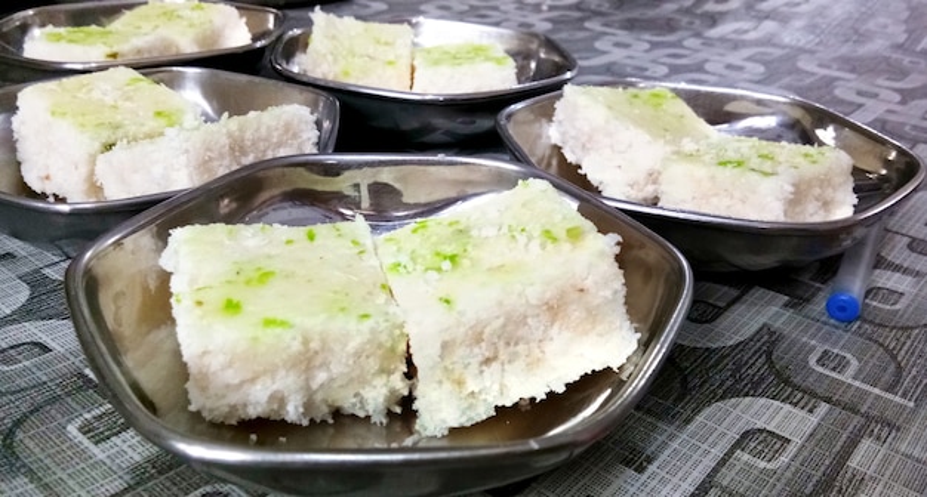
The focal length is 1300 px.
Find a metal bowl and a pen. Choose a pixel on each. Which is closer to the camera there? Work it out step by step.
Metal bowl: at (446, 107), depth ≈ 44.6 cm
Pen: at (853, 277), depth ≈ 38.3 cm
Compare the depths: 38.3 < 44.6
Closer: pen
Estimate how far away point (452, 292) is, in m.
0.324
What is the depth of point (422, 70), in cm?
49.2
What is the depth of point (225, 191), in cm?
36.4
